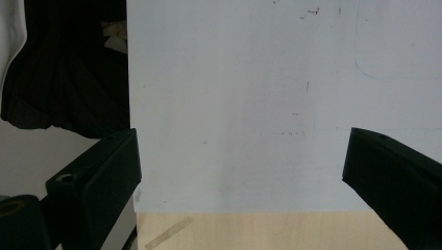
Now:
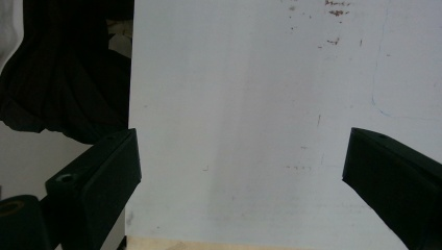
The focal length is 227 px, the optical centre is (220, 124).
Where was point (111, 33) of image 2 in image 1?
[106, 35]
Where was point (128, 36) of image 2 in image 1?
[123, 37]
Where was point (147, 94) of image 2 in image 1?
[145, 75]
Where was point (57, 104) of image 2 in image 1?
[61, 99]
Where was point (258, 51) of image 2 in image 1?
[244, 26]
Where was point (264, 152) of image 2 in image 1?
[258, 121]
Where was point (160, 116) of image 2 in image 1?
[158, 94]
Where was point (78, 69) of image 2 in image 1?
[78, 65]
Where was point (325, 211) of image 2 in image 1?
[322, 174]
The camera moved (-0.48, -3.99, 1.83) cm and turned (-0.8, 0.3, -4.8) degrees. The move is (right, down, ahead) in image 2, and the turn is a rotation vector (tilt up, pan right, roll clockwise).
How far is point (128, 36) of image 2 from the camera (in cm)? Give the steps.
Same point in image 1: (123, 37)
Lens distortion: small
Without the rotation = (123, 37) rotated by (0.8, -0.3, 4.8) degrees = (129, 25)
Parallax in y = 25 - 36 = -11 px
Pixels from centre = 25 - 124 = -99 px
Depth = (focal length * move down - pixels from centre * move ahead) / parallax = (227 * (-3.99) - (-99) * 1.83) / (-11) = (-905.73 - (-181.17)) / (-11) = -724.56 / (-11) = 65.9 cm
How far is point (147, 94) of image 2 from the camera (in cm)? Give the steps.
Same point in image 1: (145, 75)
Lens distortion: small
Without the rotation = (145, 75) rotated by (0.8, -0.3, 4.8) degrees = (148, 65)
Parallax in y = 65 - 94 = -29 px
Pixels from centre = 65 - 124 = -59 px
Depth = (focal length * move down - pixels from centre * move ahead) / parallax = (227 * (-3.99) - (-59) * 1.83) / (-29) = (-905.73 - (-107.97)) / (-29) = -797.76 / (-29) = 27.5 cm
